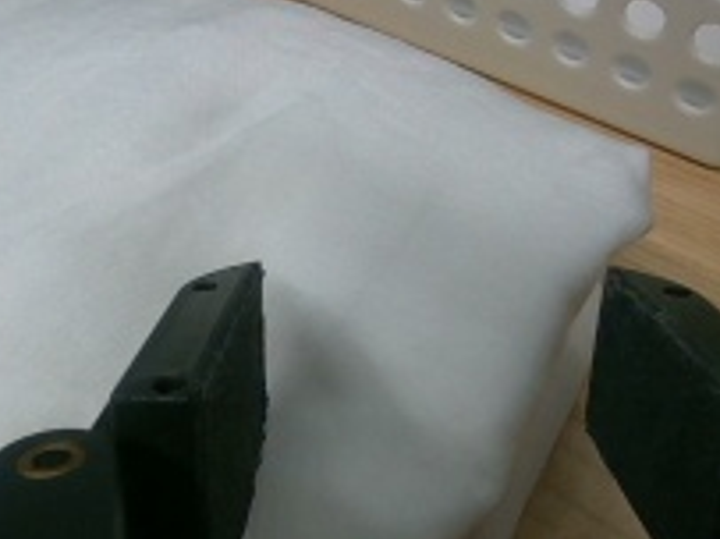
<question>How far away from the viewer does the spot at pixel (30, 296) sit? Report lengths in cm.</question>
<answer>16</answer>
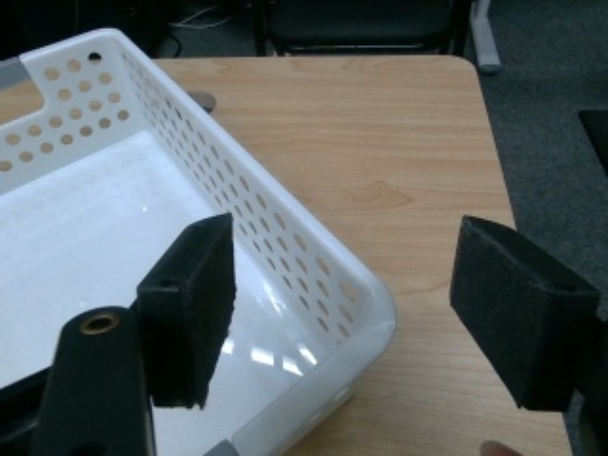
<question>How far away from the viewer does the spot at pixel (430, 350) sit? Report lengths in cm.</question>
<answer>21</answer>
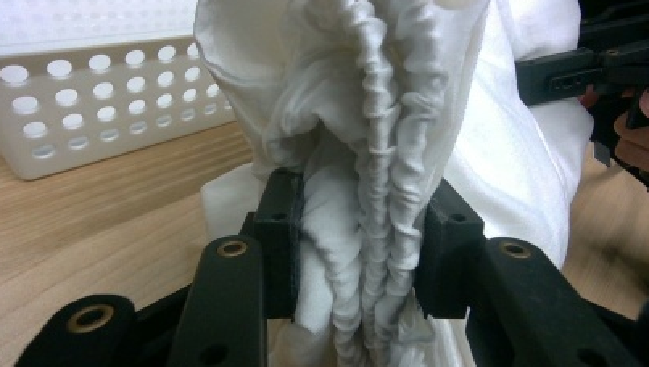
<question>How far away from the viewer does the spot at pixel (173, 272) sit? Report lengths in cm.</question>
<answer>18</answer>
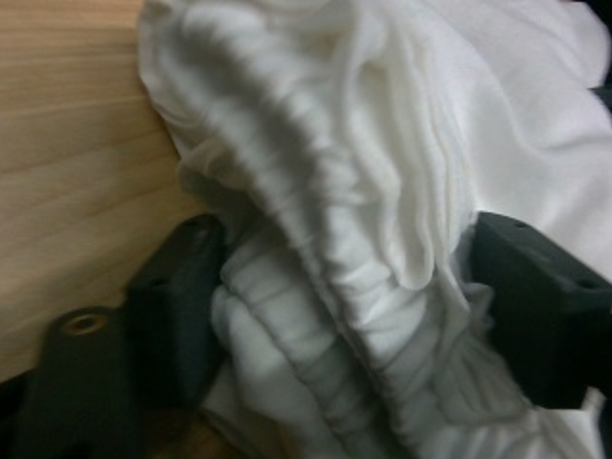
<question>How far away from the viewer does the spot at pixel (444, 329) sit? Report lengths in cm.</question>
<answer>8</answer>
